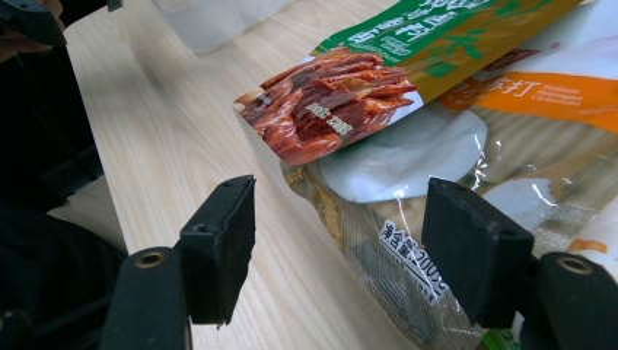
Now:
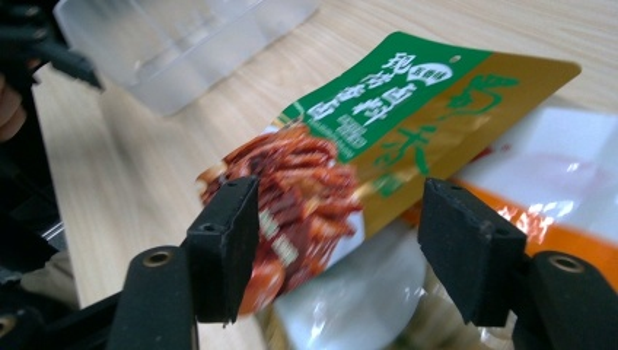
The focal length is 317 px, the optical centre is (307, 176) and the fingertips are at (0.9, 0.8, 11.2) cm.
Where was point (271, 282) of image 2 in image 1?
[328, 145]
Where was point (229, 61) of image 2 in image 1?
[266, 5]
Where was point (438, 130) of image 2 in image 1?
[486, 31]
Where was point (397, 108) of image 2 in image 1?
[439, 27]
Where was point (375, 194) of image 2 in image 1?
[427, 77]
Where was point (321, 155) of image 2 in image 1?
[367, 62]
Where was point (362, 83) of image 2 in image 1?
[400, 17]
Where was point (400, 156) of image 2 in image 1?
[449, 52]
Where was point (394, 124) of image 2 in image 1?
[438, 36]
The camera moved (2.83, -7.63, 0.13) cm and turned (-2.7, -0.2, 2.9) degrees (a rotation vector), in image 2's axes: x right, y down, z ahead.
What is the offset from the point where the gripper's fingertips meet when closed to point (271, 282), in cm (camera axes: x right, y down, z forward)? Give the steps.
Same point in image 1: (328, 145)
Lens distortion: small
Without the rotation = (328, 145) rotated by (2.7, 0.2, -2.9) degrees = (327, 129)
Shift in y = 129 − 282 = -153 px
Pixels from centre = 129 − 176 = -47 px
Depth = (focal length × move down − pixels from centre × move ahead) / shift = (317 × (-7.63) − (-47) × 0.13) / (-153) = (-2418.71 − (-6.11)) / (-153) = -2412.6 / (-153) = 15.8 cm
Right of the camera = (x − centre x) × depth / focal length = (271 − 307) × 15.8 / 317 = -1.8 cm
Down from the camera = (y − centre y) × depth / focal length = (282 − 176) × 15.8 / 317 = 5.3 cm
Offset = (right, down, depth) − fingertips = (-1.8, 5.3, 15.8) − (0.9, 0.8, 11.2) = (-2.7, 4.5, 4.6) cm
Would closing now pinch that exact spot? no
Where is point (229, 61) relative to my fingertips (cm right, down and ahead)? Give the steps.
Same point in image 1: (266, 5)
Lens distortion: small
Without the rotation = (266, 5) rotated by (2.7, 0.2, -2.9) degrees = (257, -12)
Shift in y = -12 − 61 = -73 px
Pixels from centre = -12 − 176 = -188 px
Depth = (focal length × move down − pixels from centre × move ahead) / shift = (317 × (-7.63) − (-188) × 0.13) / (-73) = (-2418.71 − (-24.44)) / (-73) = -2394.27 / (-73) = 32.8 cm
Right of the camera = (x − centre x) × depth / focal length = (229 − 307) × 32.8 / 317 = -8.1 cm
Down from the camera = (y − centre y) × depth / focal length = (61 − 176) × 32.8 / 317 = -11.9 cm
Offset = (right, down, depth) − fingertips = (-8.1, -11.9, 32.8) − (0.9, 0.8, 11.2) = (-9.0, -12.7, 21.6) cm
Would closing now pinch that exact spot? no
